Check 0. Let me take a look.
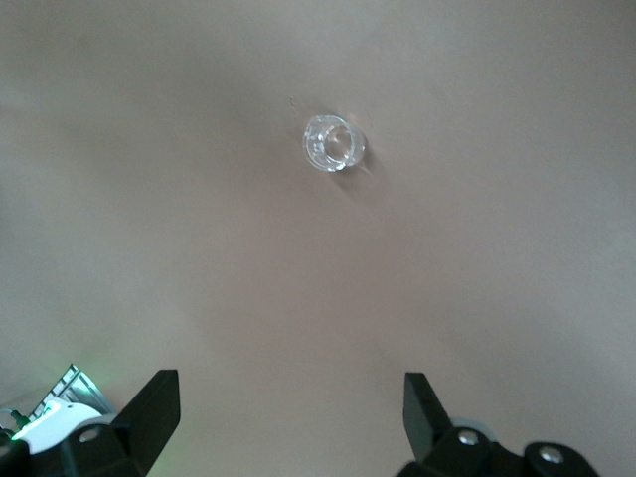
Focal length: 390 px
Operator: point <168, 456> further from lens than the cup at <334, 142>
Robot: yes
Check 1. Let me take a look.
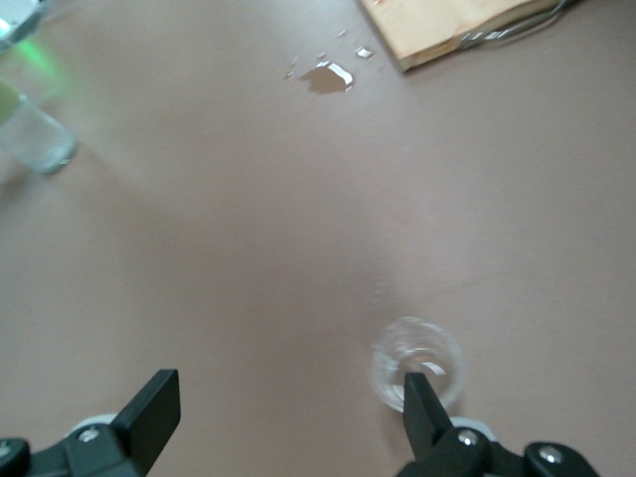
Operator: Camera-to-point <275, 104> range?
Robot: Looks like 0.445 meters.
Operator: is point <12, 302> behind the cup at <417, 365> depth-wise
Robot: yes
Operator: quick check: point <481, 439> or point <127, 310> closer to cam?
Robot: Point <481, 439> is closer.
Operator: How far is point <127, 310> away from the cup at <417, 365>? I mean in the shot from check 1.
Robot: I'd say 0.272 meters.
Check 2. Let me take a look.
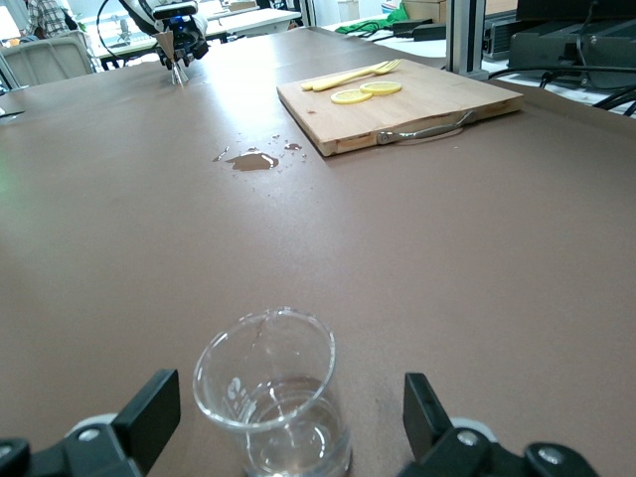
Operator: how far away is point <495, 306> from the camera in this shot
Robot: Around 0.207 meters.
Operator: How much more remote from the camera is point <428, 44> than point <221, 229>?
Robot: About 0.575 meters.
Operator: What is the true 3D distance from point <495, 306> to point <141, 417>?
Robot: Close to 0.176 meters.
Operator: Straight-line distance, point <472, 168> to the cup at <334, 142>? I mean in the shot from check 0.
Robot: About 0.139 meters apart.
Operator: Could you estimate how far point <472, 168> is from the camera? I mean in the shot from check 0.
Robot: 0.366 meters or so.
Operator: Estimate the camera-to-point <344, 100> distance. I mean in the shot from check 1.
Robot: Close to 0.411 meters.
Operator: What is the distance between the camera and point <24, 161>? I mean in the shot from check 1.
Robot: It's about 0.516 meters away.
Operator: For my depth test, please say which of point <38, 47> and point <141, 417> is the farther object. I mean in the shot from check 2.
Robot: My answer is point <38, 47>.
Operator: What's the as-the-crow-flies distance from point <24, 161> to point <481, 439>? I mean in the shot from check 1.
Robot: My estimate is 0.628 meters.
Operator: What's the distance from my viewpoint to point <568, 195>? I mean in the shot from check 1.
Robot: 0.282 meters or so.
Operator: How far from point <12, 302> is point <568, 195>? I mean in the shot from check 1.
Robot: Roughly 0.556 meters.
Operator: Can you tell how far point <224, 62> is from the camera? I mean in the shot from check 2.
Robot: It's about 1.134 meters away.
